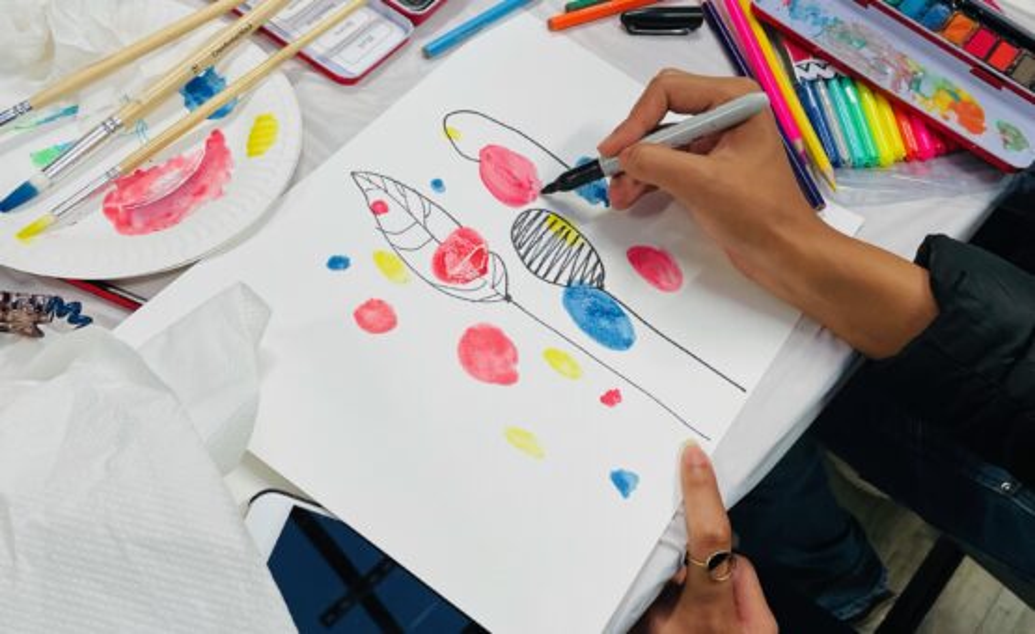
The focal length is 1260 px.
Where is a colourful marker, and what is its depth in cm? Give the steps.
Position in the image: (858, 118)
Endpoints: (845, 77), (873, 165)
Size in pixels = sqrt((873 - 845)**2 + (165 - 77)**2) = 92 px
Actual size ~ 5.8 cm
Distance from the camera = focal length * actual size / size in pixels = 1260 * 5.8 / 92 = 79.4 cm
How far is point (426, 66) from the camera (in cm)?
77.2
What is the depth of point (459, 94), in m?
0.76
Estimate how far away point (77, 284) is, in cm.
67.5
